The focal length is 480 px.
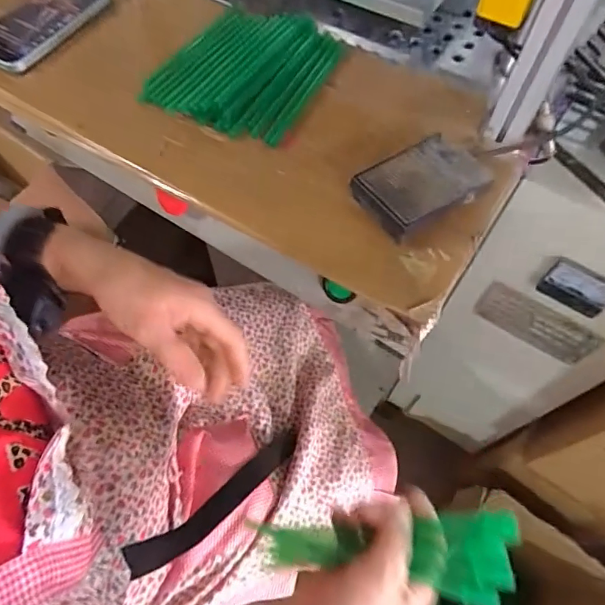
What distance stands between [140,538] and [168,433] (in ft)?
0.292

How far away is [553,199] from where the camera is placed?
20.51 inches

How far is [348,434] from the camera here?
0.610 metres

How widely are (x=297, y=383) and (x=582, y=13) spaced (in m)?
0.459

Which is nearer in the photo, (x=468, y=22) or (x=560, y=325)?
(x=468, y=22)

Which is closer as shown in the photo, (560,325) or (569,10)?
(569,10)

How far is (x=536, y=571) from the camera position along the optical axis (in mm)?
1048

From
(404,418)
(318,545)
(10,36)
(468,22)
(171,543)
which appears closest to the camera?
(318,545)

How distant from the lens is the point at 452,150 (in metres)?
0.415

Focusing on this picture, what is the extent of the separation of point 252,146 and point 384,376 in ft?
2.703

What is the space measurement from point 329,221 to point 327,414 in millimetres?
287

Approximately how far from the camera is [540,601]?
1.017 metres

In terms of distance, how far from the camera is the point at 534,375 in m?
0.773

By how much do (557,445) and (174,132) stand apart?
718 millimetres

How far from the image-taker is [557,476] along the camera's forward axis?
82.8cm

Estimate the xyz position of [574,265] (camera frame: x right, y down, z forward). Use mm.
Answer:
(305, -41, 563)

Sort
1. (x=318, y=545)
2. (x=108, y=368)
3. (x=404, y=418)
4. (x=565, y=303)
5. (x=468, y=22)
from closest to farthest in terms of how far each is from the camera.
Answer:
1. (x=318, y=545)
2. (x=108, y=368)
3. (x=468, y=22)
4. (x=565, y=303)
5. (x=404, y=418)

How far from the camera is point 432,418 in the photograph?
1.133m

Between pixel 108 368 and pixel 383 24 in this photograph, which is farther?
pixel 383 24

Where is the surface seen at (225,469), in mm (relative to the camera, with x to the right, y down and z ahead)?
(-78, 170, 485)

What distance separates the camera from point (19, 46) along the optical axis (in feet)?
1.616

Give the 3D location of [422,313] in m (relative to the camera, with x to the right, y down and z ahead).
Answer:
(0.092, 0.009, 0.378)

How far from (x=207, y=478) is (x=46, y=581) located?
10.19 inches
